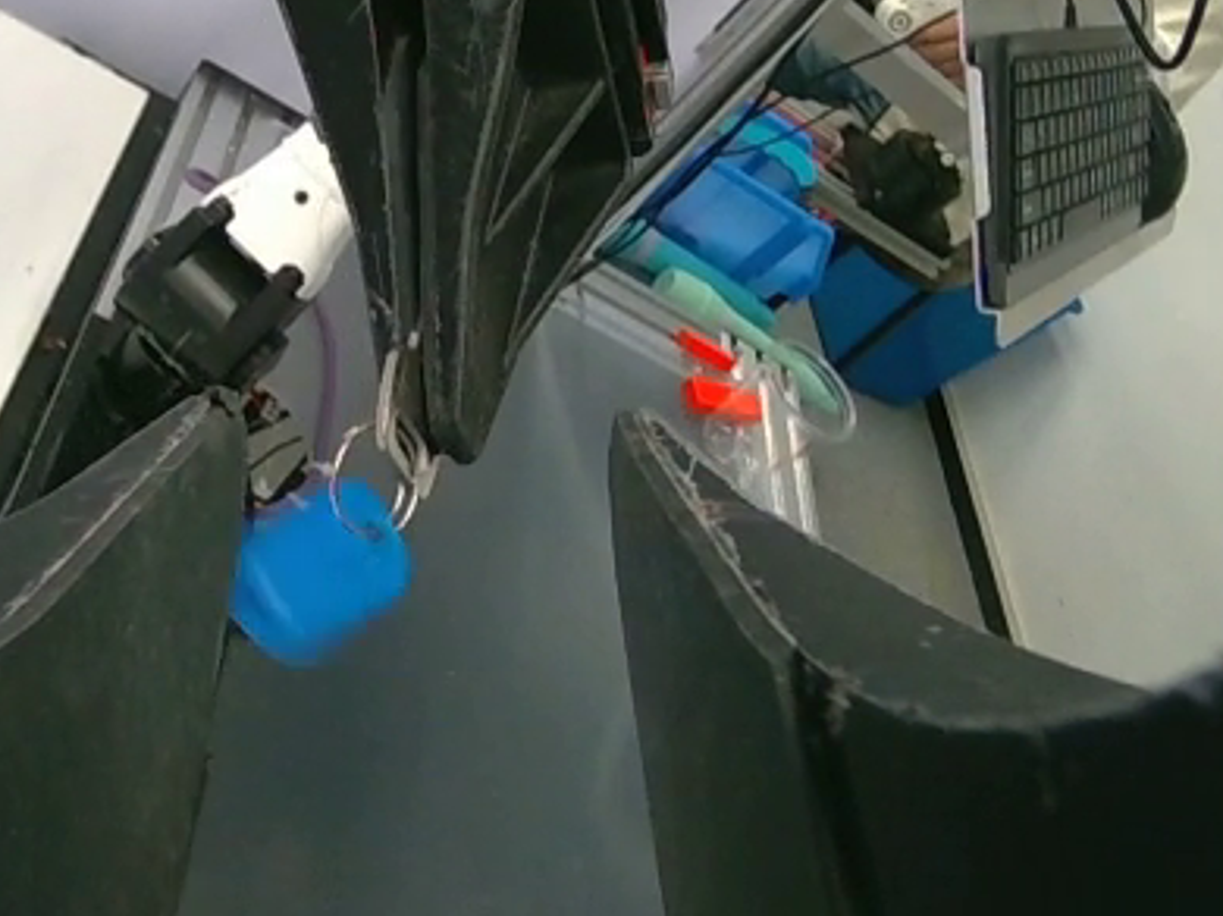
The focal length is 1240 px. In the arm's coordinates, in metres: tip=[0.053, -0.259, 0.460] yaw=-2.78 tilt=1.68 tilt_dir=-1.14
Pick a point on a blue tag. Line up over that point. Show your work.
Blue tag: pixel (324, 572)
Where the gripper would land: left of the picture
Offset right in the picture ≈ 0.014 m
Offset up in the picture ≈ 0.013 m
Picture right, in the arm's axes = (cos(yaw), sin(yaw)) = (cos(-2.78), sin(-2.78)) = (-0.935, -0.354)
Picture up, in the arm's axes = (-sin(yaw), cos(yaw)) = (0.354, -0.935)
Move = offset right × picture right + offset up × picture up = 0.014 × (-0.935, -0.354) + 0.013 × (0.354, -0.935) = (-0.008, -0.017) m
New position = tip + move = (0.053, -0.259) + (-0.008, -0.017) = (0.045, -0.276) m
Length of the move = √((-0.008)² + (-0.017)²) = 0.019 m
Lined up before moving (within 0.02 m)? 0.019 < 0.02, so yes
